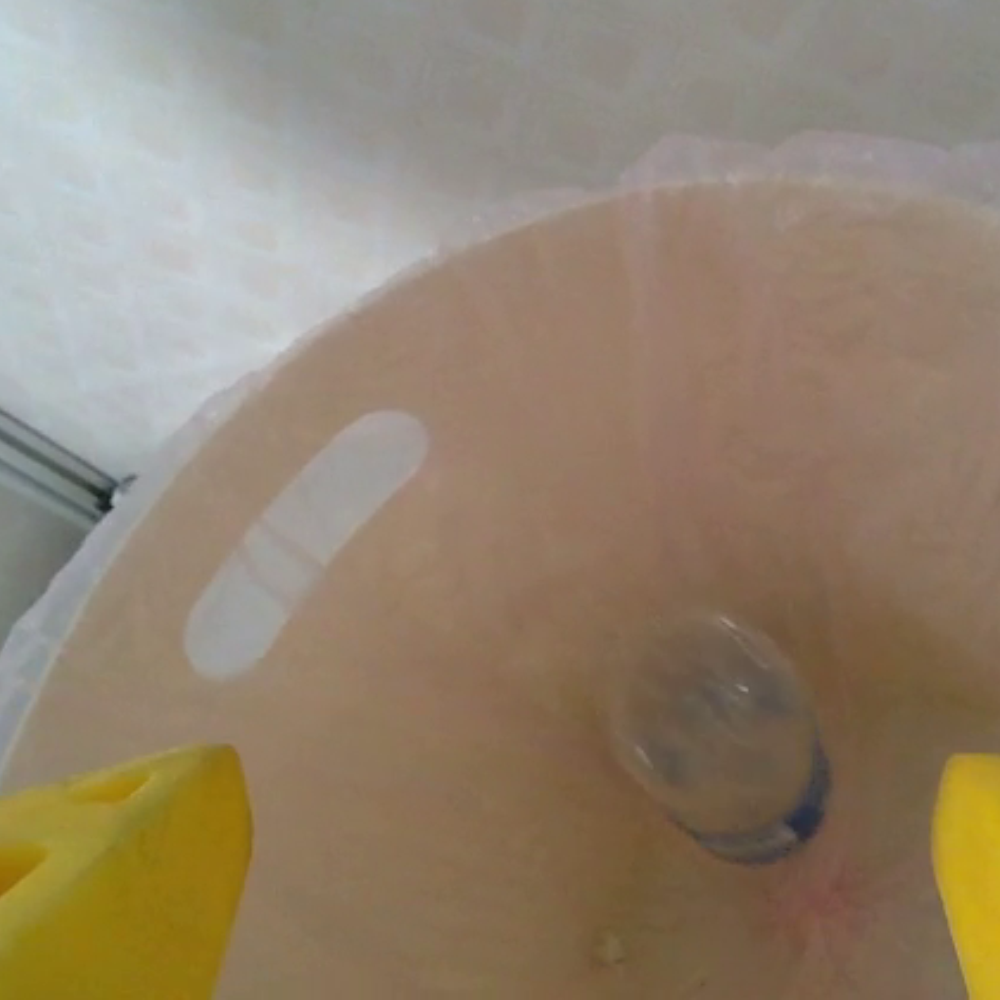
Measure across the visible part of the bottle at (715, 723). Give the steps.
Physical size ≈ 8.8 cm
Endpoints: (640, 641), (815, 832)
Apparent size = sqrt((815 - 640)^2 + (832 - 641)^2) = 259 px
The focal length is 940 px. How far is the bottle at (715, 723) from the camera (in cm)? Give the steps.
Distance from the camera = focal length * physical size / apparent size = 940 * 8.8 / 259 = 31.9 cm
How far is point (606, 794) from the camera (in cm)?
34.3
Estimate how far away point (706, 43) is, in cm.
36.4
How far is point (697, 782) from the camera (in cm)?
32.8
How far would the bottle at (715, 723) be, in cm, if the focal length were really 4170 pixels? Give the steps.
Distance from the camera = focal length * physical size / apparent size = 4170 * 8.8 / 259 = 141.7 cm
